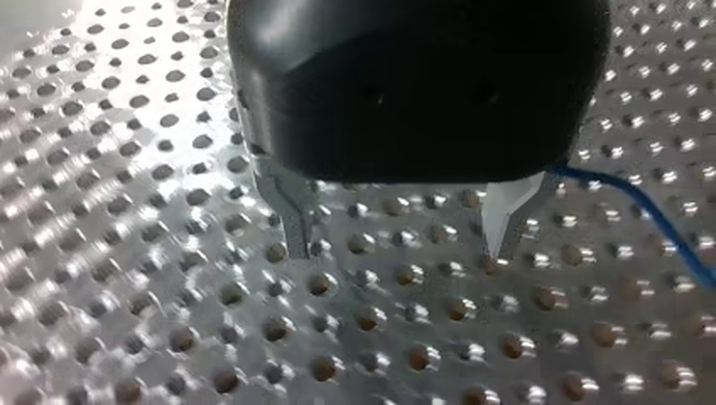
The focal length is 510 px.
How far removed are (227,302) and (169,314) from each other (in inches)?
0.71

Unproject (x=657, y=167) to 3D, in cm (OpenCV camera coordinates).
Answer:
(10.9, -1.9, 19.2)

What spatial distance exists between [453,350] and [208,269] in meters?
0.085

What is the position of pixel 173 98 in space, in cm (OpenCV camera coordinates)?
(-8.2, -5.2, 22.3)

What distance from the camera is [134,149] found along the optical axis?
20.6cm

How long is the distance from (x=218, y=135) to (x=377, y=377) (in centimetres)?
11.7

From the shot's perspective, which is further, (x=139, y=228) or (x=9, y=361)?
(x=139, y=228)

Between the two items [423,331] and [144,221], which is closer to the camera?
[423,331]

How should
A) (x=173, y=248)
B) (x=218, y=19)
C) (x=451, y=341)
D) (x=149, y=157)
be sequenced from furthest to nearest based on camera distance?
(x=218, y=19)
(x=149, y=157)
(x=173, y=248)
(x=451, y=341)

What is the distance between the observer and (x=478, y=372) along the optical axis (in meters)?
0.152

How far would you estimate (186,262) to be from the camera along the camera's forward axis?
0.577ft

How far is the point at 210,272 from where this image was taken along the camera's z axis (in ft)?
0.568

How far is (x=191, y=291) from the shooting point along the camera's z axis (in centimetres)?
17.0

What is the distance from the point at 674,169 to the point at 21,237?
0.783 feet

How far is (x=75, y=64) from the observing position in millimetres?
237

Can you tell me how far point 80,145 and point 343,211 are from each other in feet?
0.369

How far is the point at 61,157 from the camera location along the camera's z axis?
20.5cm

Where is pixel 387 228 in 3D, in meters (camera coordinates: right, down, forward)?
(0.008, 0.004, 0.181)

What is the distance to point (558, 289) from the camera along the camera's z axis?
16.6cm

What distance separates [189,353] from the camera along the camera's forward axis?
0.157 m

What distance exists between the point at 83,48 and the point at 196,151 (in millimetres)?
94

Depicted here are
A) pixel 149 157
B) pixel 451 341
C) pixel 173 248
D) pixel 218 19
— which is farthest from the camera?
pixel 218 19

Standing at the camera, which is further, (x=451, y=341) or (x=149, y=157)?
(x=149, y=157)
